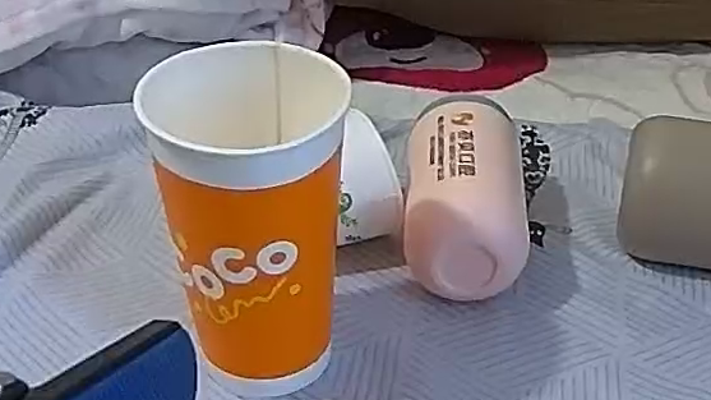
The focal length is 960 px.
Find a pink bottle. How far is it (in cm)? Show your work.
Pixel: (462, 215)
Endpoints: (405, 198), (523, 198)
Size in pixels = 523 − 405 = 118 px
True size ≈ 5.6 cm
Depth = focal length × true size ÷ size in pixels = 960 × 5.6 ÷ 118 = 45.6 cm
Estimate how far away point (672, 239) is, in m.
0.47
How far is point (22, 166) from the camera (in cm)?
52.7
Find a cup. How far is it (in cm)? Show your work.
Pixel: (241, 122)
Endpoints: (218, 374), (246, 42)
Size in pixels = √((246 − 218)² + (374 − 42)²) = 333 px
True size ≈ 14.2 cm
Depth = focal length × true size ÷ size in pixels = 960 × 14.2 ÷ 333 = 40.9 cm
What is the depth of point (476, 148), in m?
0.47
